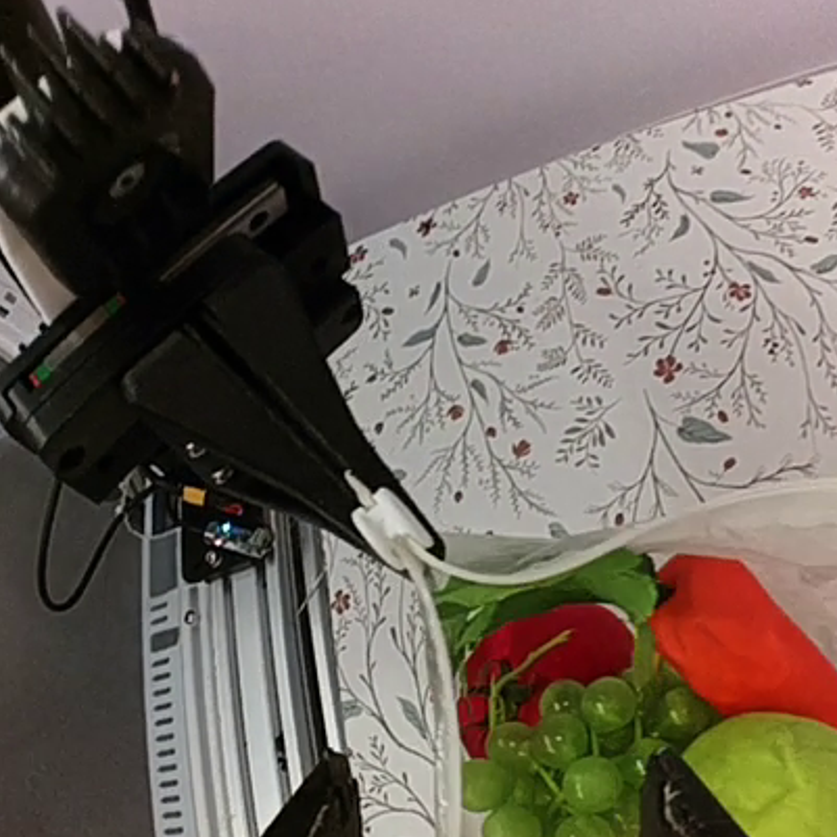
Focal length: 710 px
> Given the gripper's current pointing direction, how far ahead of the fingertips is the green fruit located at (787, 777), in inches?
Around 1.6 inches.
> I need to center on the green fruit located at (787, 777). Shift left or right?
Right.
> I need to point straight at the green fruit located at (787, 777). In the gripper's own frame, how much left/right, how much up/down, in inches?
Right 3.1 inches, down 2.6 inches.
